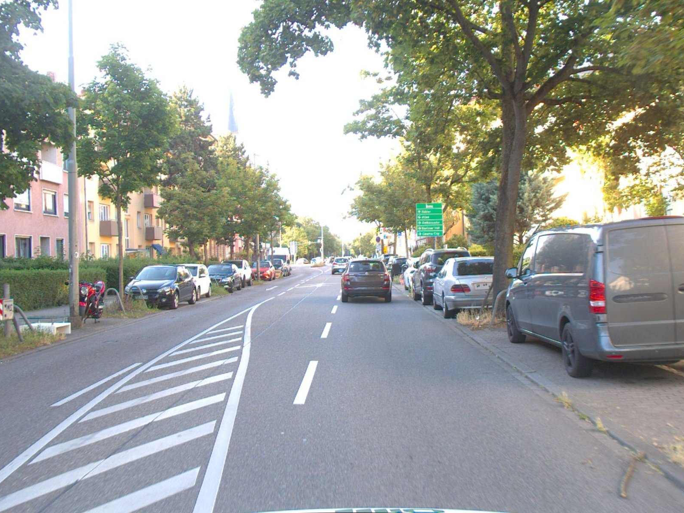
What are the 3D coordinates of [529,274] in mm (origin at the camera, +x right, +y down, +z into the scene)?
(2968, 274, 10851)

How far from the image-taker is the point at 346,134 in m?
25.8

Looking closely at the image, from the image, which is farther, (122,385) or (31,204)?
(31,204)

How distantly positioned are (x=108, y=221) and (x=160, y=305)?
104 ft

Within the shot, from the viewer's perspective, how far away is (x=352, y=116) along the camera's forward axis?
84.2 ft

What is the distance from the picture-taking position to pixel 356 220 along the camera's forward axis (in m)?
74.1

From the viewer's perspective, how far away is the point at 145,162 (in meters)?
20.8

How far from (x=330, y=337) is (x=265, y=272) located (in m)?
39.0

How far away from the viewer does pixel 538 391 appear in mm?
7779

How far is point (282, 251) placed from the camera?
66517 mm

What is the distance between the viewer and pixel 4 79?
12054 millimetres

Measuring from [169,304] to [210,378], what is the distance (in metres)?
15.1

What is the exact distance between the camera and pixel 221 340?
1343cm

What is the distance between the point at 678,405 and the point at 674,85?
585 centimetres

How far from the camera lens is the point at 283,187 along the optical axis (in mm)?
47200

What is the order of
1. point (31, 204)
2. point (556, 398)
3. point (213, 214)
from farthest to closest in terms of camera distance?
point (31, 204) → point (213, 214) → point (556, 398)

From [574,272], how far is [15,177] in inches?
396

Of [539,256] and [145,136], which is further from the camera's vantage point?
[145,136]

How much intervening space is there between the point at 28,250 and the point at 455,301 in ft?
104

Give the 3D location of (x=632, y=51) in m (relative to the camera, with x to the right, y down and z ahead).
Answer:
(2.48, -1.67, 5.84)

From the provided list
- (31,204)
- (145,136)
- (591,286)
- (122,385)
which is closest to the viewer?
(591,286)

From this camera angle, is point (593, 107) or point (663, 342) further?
point (593, 107)

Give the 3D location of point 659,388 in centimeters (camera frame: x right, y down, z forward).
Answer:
(349, 138, 754)
